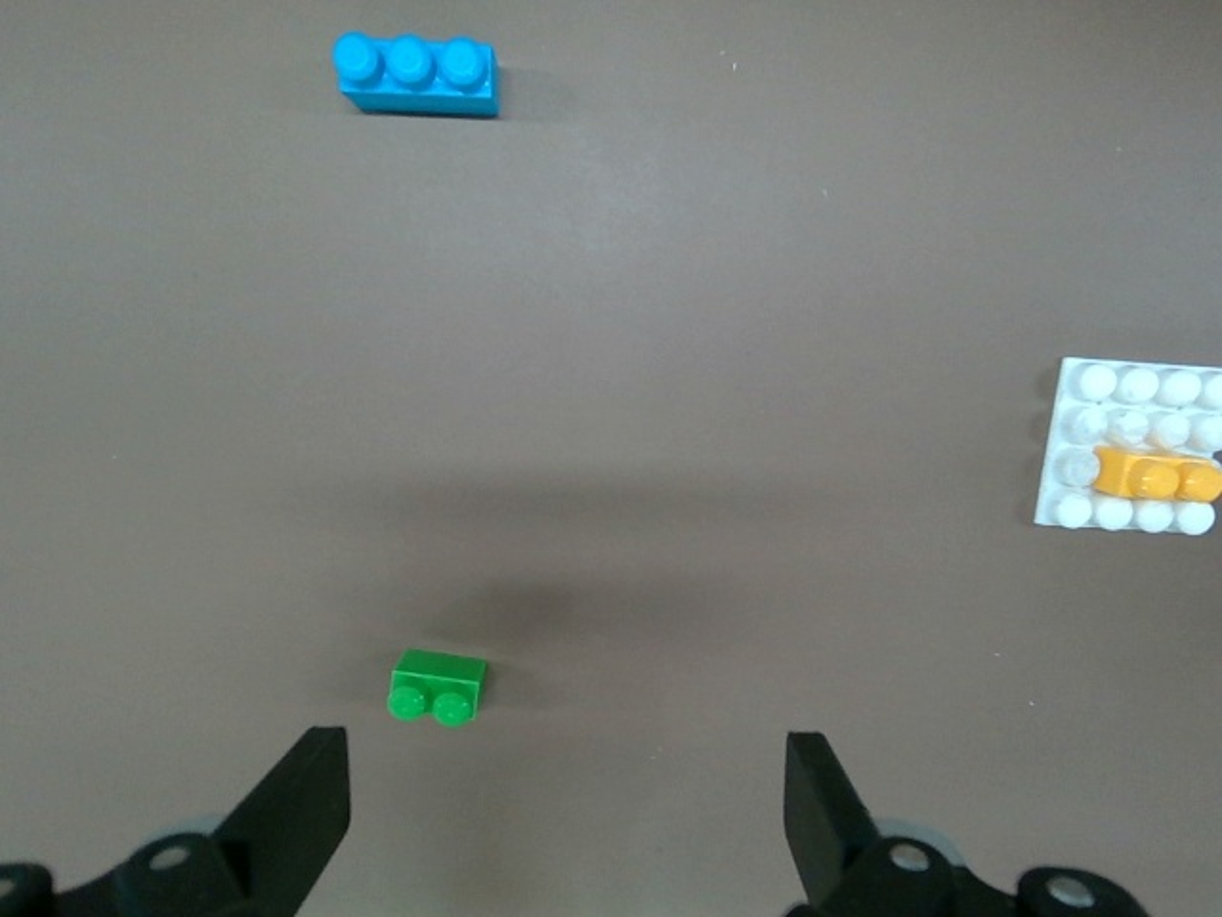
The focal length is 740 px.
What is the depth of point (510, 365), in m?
0.52
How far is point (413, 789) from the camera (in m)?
0.58
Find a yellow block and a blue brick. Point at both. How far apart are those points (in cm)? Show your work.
Yellow block: pixel (1138, 476), depth ≈ 51.1 cm
Blue brick: pixel (405, 75), depth ≈ 43.9 cm
Gap in the image plane ≈ 54.6 cm
Depth gap = 51.1 - 43.9 = 7.2 cm
Straight-line distance = √(gap in the image plane² + depth gap²) = √(54.6² + 7.2²) = 55.1 cm
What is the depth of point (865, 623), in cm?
57.1
